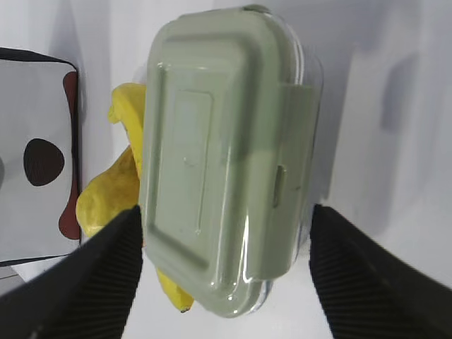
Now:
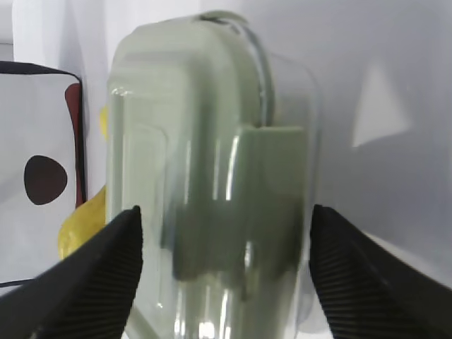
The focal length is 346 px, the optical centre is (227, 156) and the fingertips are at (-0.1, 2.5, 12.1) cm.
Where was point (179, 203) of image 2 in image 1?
[223, 146]
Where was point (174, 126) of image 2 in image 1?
[221, 90]
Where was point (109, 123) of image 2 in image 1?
[150, 94]
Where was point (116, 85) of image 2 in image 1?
[160, 61]
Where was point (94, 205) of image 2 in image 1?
[113, 174]
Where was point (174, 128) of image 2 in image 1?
[221, 91]
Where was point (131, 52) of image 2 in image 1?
[176, 35]
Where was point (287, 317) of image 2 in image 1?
[295, 234]
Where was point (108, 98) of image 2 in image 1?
[149, 72]
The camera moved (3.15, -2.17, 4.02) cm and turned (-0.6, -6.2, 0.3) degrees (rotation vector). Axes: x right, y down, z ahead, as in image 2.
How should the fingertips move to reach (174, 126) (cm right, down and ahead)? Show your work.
In image 1: (221, 90)
Lens distortion: small
Without the rotation = (221, 90) rotated by (0.6, 6.2, -0.3) degrees = (258, 86)
Disparity in x = 258 - 174 = 84 px
Pixels from centre = 258 - 227 = 31 px
Depth = (focal length * move right - pixels from centre * move ahead) / disparity = (346 * 3.15 - 31 * 4.02) / 84 = (1089.9 - 124.62) / 84 = 965.28 / 84 = 11.5 cm
Right of the camera = (x - centre x) * depth / focal length = (174 - 227) * 11.5 / 346 = -1.8 cm
Down from the camera = (y - centre y) * depth / focal length = (126 - 156) * 11.5 / 346 = -1.0 cm
From the fingertips = (right, down, depth) - fingertips = (-1.8, -1.0, 11.5) - (-0.1, 2.5, 12.1) = (-1.7, -3.5, -0.6) cm
Between the fingers? no
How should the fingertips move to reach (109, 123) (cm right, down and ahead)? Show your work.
In image 1: (150, 94)
Lens distortion: small
Without the rotation = (150, 94) rotated by (0.6, 6.2, -0.3) degrees = (188, 92)
Disparity in x = 188 - 109 = 79 px
Pixels from centre = 188 - 227 = -39 px
Depth = (focal length * move right - pixels from centre * move ahead) / disparity = (346 * 3.15 - (-39) * 4.02) / 79 = (1089.9 - (-156.78)) / 79 = 1246.68 / 79 = 15.8 cm
Right of the camera = (x - centre x) * depth / focal length = (109 - 227) * 15.8 / 346 = -5.4 cm
Down from the camera = (y - centre y) * depth / focal length = (123 - 156) * 15.8 / 346 = -1.5 cm
From the fingertips = (right, down, depth) - fingertips = (-5.4, -1.5, 15.8) - (-0.1, 2.5, 12.1) = (-5.3, -4.0, 3.7) cm
Between the fingers? no
